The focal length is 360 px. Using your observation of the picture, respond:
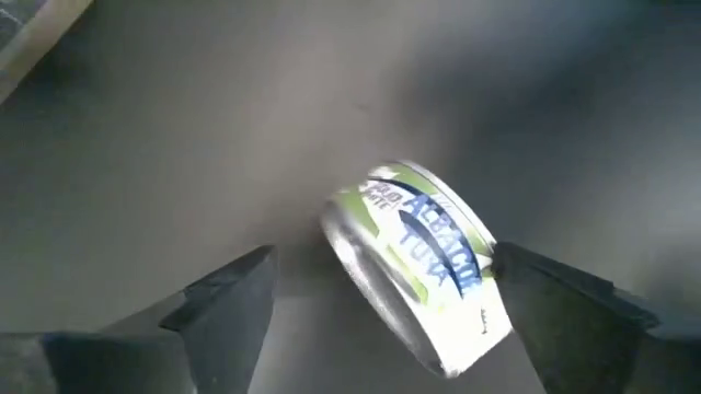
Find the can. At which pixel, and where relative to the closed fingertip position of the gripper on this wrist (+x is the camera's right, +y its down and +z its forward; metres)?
[422,263], offset (0.009, 0.001, -0.004)

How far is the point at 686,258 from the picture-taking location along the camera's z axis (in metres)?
0.21

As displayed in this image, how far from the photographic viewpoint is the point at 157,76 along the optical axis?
7.46 inches

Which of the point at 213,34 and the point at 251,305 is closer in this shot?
the point at 251,305

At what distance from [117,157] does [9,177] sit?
53 millimetres

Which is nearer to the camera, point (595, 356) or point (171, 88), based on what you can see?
point (595, 356)

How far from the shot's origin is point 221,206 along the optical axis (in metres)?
0.19

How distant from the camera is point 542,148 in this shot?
0.21 m

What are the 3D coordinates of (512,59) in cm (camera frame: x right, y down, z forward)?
(9.3, -8.2, 21.0)

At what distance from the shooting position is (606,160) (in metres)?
0.21

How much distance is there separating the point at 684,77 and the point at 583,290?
0.24 metres

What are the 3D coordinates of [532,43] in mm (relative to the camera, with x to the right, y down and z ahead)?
(107, -93, 212)

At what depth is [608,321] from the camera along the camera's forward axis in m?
0.06

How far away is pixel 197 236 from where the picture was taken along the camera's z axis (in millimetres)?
184

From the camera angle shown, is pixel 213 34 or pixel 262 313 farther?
pixel 213 34

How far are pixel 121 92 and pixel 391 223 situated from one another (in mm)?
169

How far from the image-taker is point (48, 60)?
0.18 meters

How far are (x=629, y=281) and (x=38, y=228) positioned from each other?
32.1cm
